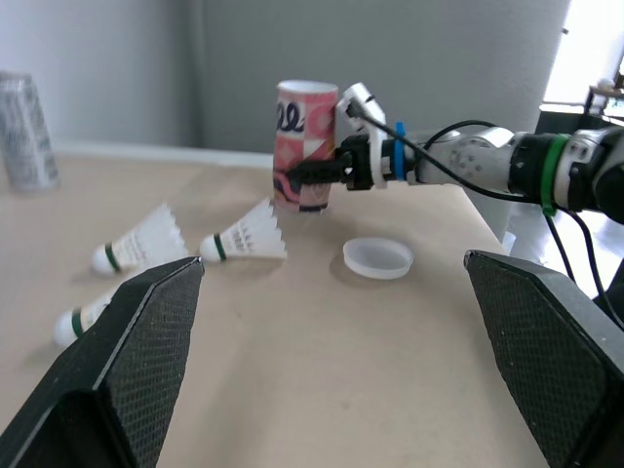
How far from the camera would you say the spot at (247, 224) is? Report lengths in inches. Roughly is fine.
Approx. 15 in.
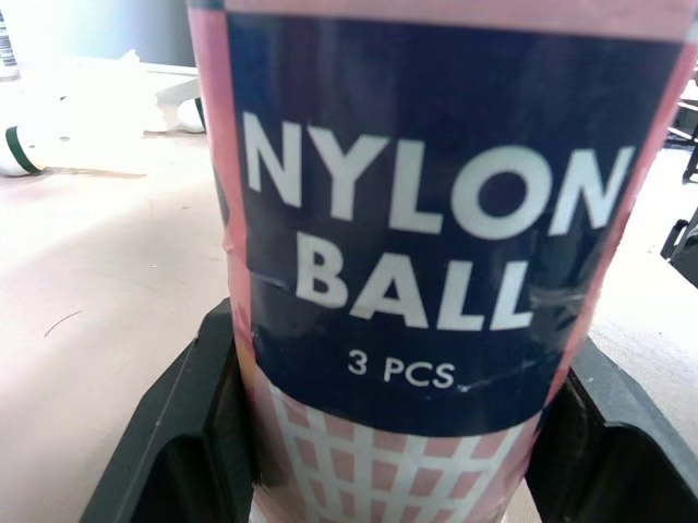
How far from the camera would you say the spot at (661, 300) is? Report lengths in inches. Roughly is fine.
Approx. 7 in.
